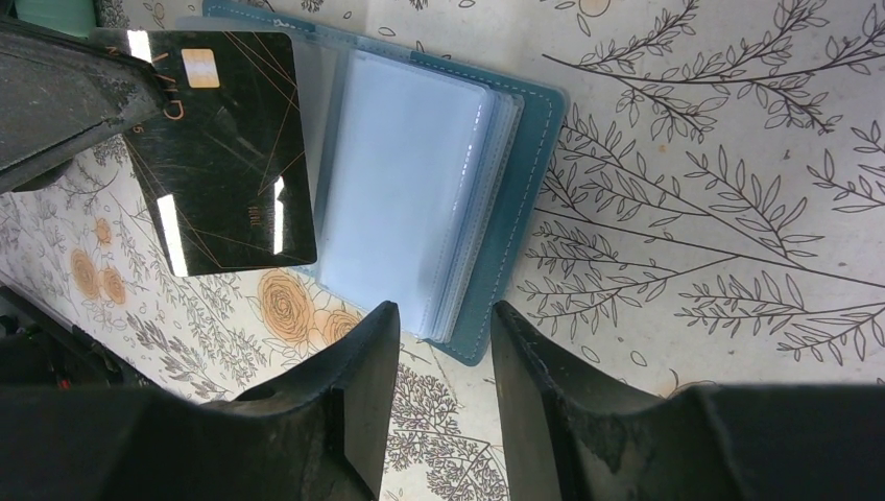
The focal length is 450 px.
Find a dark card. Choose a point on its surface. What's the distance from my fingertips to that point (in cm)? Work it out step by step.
Where the fingertips would meet: at (444, 311), depth ≈ 14.9 cm
Dark card: at (216, 151), depth ≈ 14.6 cm
Forward = object depth - fingertip depth = 14.6 - 14.9 = -0.3 cm
Right of the fingertips ≈ -7.4 cm
Down from the fingertips ≈ -5.2 cm
Total distance = √(forward² + right² + down²) = √((-0.3)² + (-7.4)² + (-5.2)²) = 9.0 cm
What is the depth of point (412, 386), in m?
0.20
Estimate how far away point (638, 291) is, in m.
0.14
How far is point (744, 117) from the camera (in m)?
0.12
